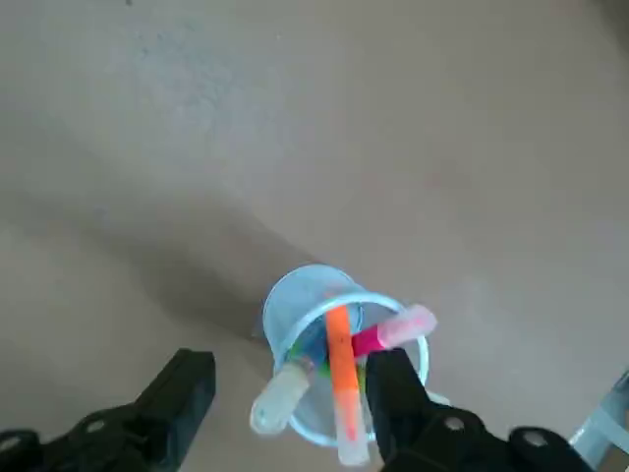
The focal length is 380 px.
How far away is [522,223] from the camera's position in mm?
335

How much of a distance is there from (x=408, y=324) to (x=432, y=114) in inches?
7.29

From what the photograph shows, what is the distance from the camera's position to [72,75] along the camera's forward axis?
236 millimetres

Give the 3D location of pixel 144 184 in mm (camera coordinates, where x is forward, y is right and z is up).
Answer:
(256, -116, 38)

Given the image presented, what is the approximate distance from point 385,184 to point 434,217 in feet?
0.171

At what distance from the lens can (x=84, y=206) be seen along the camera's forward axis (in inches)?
9.78

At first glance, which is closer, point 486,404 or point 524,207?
point 524,207

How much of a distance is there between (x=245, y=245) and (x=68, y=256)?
0.116 m

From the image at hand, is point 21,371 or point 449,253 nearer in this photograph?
point 21,371

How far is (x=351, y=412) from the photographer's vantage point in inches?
7.21

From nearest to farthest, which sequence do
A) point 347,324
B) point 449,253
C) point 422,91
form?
point 347,324 → point 422,91 → point 449,253

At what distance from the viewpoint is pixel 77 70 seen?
0.775ft

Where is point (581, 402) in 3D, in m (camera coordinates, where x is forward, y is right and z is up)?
(0.385, 0.269, -0.166)

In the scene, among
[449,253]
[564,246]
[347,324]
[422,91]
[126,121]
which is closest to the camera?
[347,324]

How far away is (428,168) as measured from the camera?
305 millimetres

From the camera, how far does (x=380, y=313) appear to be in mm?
225

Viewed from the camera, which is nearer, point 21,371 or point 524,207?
point 21,371

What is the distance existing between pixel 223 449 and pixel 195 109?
0.845 ft

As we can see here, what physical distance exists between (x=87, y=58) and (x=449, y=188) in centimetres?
27.3

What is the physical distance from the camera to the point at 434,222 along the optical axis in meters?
0.313

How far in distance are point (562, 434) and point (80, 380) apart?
44.5 centimetres

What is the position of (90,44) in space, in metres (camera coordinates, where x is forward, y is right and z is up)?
(0.236, -0.142, 0.122)

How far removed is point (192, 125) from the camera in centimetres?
25.7
